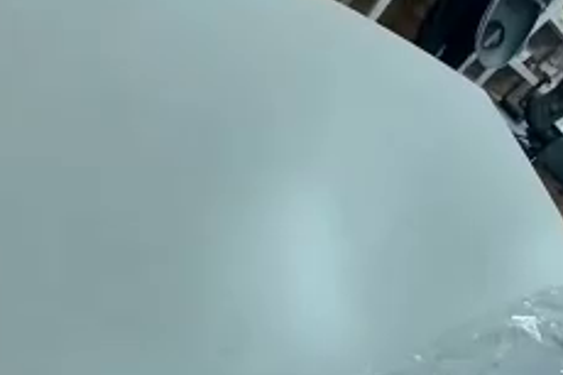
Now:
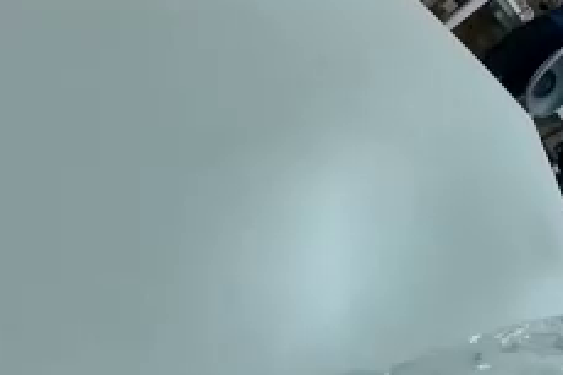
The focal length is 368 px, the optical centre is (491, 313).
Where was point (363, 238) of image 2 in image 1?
[302, 310]
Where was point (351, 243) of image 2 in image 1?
[288, 323]
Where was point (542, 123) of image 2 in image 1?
[498, 82]
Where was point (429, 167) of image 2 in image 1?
[368, 188]
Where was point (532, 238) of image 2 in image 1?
[506, 226]
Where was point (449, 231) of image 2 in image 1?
[405, 257]
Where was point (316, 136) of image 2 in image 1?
[222, 204]
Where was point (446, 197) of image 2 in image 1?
[395, 216]
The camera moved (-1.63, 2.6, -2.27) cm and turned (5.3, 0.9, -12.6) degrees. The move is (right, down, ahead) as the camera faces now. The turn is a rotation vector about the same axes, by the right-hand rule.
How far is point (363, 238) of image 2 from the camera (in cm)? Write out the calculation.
In image 1: (302, 310)
Lens distortion: too large to triangulate
Estimated depth: about 14.7 cm
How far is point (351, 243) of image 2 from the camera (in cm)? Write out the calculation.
In image 1: (288, 323)
Lens distortion: too large to triangulate
Estimated depth: about 13.9 cm
